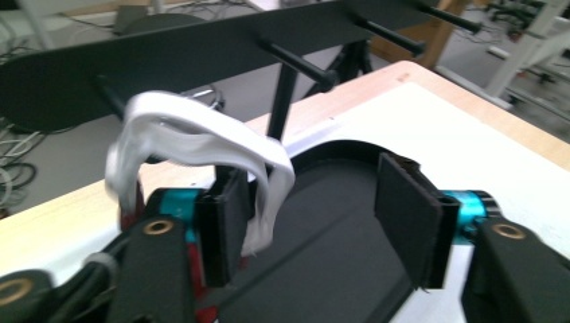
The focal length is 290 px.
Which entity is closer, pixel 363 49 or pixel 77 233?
pixel 77 233

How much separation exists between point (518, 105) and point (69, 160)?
234.3 centimetres

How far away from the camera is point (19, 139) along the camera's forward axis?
1120 millimetres

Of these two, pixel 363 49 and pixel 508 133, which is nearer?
pixel 508 133

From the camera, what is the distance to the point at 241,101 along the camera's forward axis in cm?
153.3

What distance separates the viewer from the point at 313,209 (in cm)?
29.1

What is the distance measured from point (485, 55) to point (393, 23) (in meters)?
2.65

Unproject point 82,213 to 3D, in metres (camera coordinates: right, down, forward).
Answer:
(-0.190, 0.049, 0.272)

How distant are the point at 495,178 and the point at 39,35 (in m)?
1.69

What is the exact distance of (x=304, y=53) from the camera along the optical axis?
14.6 centimetres

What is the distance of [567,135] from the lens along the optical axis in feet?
5.26

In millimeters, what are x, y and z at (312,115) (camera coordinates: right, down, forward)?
(40, -68, 427)

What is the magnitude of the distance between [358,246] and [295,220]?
0.06 meters

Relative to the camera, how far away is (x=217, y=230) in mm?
73

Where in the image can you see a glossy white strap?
(195, 137)

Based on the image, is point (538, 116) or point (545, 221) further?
point (538, 116)

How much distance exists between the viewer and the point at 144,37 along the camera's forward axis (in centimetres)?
9.2

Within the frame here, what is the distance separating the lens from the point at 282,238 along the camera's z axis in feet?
0.87
